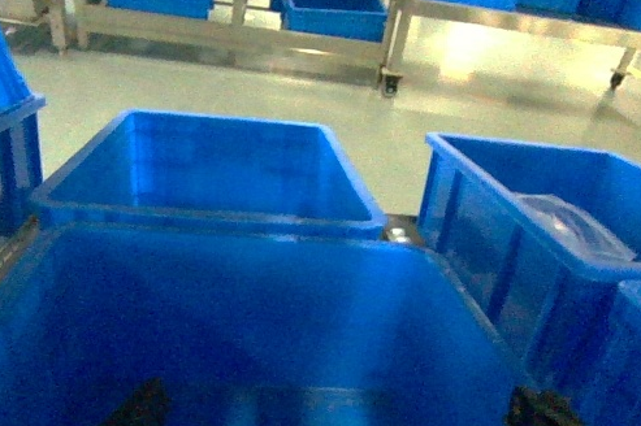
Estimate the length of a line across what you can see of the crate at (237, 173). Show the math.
True size ≈ 31.8 cm
Edge pixels: (63, 166), (359, 178)
Size in pixels = sqrt((359 - 63)^2 + (178 - 166)^2) = 296 px
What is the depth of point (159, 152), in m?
0.834
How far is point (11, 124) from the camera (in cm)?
66.7
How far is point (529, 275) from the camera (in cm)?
56.3
